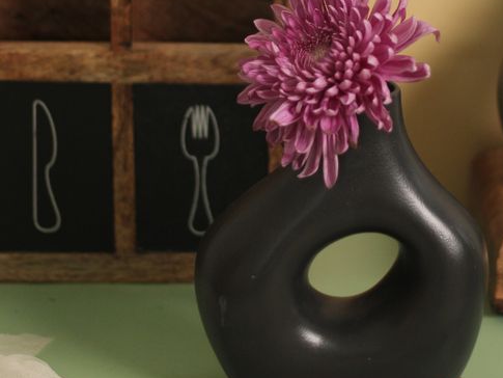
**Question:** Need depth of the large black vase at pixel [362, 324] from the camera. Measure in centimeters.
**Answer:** 120.9 cm.

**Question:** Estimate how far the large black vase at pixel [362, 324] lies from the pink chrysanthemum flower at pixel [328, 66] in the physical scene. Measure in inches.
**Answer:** 5.7 in.

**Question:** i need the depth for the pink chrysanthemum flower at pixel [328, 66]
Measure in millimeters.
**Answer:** 1159 mm.

